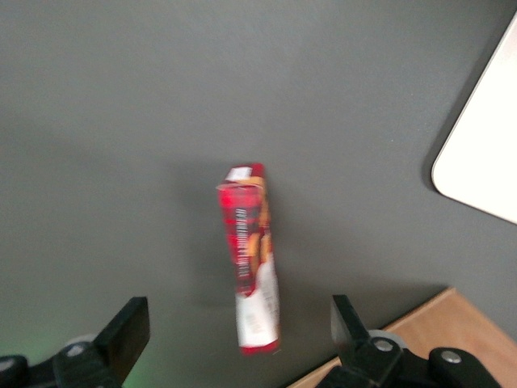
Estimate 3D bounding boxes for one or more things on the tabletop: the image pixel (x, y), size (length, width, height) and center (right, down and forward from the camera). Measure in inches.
red snack box: [243, 202]; [7.9, 1.9, 4.2]; [-0.3, 2.7, 14.9] in

